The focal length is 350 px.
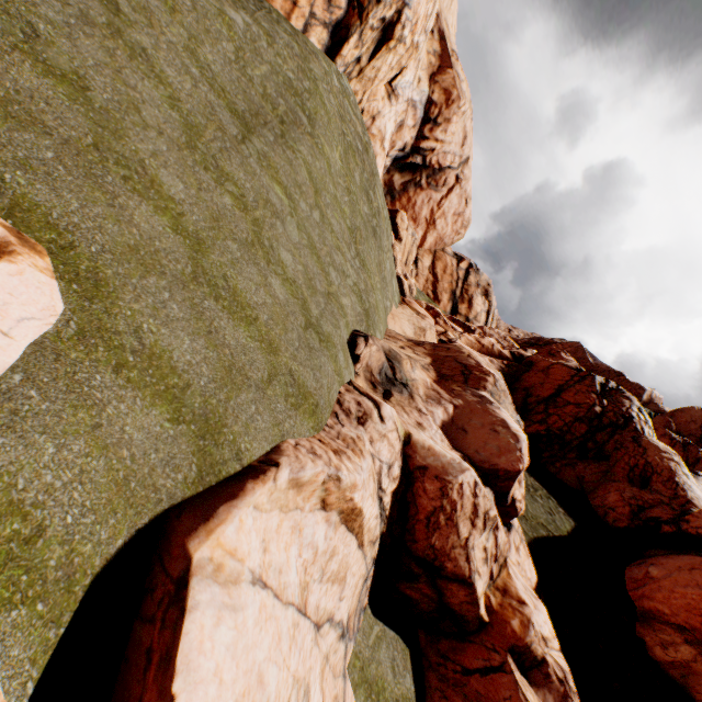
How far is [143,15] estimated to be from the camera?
33.4 ft

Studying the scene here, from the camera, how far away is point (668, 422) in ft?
182

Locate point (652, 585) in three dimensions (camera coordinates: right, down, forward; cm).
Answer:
(1705, 1326, 1988)

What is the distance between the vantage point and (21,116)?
6.21 meters

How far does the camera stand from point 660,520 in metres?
25.7

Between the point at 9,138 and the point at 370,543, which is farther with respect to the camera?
the point at 370,543

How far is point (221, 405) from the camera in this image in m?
7.35

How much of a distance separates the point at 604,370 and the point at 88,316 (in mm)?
81751

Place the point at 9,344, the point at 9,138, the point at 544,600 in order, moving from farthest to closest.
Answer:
the point at 544,600 > the point at 9,138 > the point at 9,344

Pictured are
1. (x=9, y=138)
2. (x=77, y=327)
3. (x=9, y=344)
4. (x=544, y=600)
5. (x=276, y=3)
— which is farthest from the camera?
(x=276, y=3)

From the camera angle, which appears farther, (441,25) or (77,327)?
(441,25)

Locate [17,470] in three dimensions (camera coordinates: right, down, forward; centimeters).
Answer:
(-402, 143, 423)

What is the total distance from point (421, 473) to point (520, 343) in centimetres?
6413

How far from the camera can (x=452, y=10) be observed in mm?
43219

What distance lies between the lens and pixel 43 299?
204 inches

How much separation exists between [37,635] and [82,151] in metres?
7.88

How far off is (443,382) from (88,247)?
16.2 m

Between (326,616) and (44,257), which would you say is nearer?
(44,257)

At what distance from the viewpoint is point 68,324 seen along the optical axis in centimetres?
540

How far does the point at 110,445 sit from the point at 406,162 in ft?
169

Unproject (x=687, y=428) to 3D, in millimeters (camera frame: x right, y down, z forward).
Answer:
(54086, 12441, 56469)

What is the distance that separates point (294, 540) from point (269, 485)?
1.43 metres

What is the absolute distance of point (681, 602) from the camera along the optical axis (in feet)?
60.0
